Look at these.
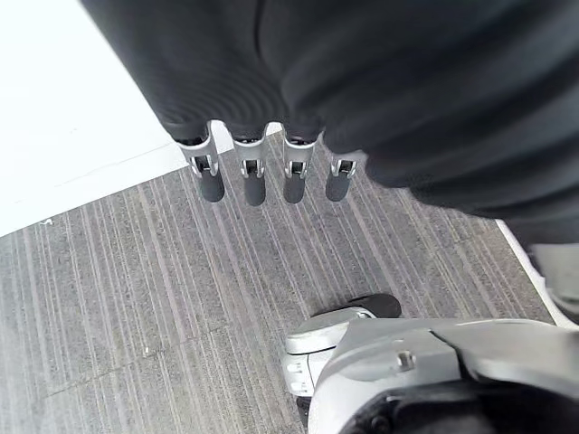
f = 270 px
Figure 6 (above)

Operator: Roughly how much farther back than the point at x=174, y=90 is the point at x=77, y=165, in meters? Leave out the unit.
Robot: 0.507
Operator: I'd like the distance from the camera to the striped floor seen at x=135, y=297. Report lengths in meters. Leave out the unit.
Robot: 0.624
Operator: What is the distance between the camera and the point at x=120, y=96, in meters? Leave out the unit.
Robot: 0.477
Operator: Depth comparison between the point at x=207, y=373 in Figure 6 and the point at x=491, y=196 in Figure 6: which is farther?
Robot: point at x=207, y=373 in Figure 6
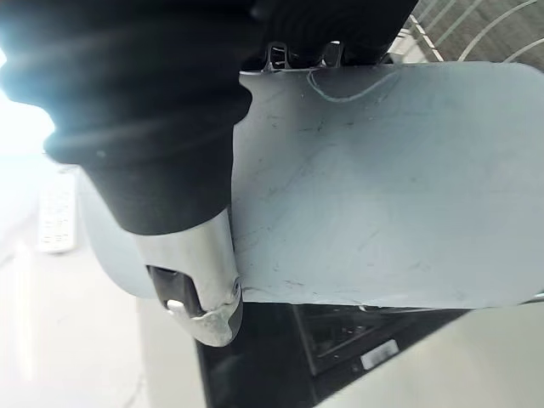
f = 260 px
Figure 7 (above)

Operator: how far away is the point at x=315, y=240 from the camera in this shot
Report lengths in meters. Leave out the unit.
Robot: 0.079
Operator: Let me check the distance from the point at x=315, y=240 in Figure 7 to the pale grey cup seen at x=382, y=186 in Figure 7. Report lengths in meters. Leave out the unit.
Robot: 0.025
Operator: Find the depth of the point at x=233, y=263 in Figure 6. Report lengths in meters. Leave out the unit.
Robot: 0.642
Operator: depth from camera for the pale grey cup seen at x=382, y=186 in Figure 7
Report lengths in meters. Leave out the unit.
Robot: 0.076
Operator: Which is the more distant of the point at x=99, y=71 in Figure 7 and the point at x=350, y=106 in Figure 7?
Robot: point at x=350, y=106 in Figure 7
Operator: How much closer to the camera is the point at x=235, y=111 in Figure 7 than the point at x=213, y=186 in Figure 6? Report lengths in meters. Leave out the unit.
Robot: 0.115
